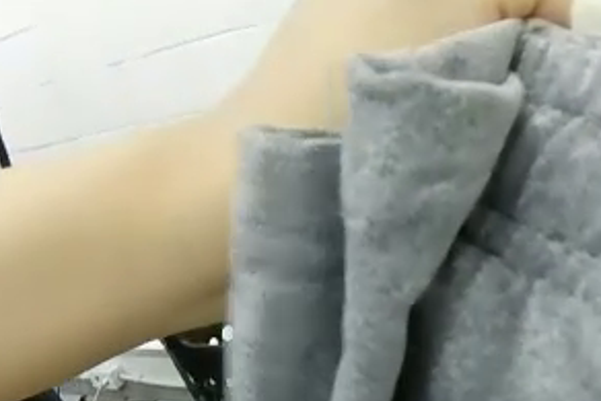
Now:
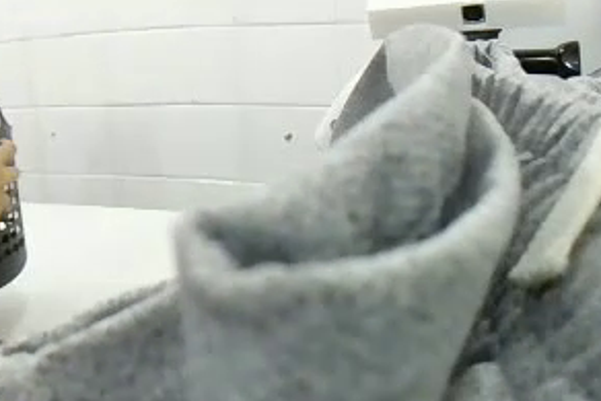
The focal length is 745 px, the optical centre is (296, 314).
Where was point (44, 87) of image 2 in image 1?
[143, 102]
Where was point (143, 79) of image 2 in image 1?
[234, 77]
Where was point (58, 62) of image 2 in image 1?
[151, 76]
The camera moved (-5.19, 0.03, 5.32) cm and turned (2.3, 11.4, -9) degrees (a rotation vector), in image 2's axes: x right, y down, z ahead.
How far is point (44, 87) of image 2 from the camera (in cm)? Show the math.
Match in image 1: (143, 102)
Lens distortion: too large to triangulate
Estimated depth ≈ 192.3 cm
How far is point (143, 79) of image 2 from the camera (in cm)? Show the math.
Match in image 1: (234, 77)
Lens distortion: too large to triangulate
Estimated depth ≈ 181.8 cm
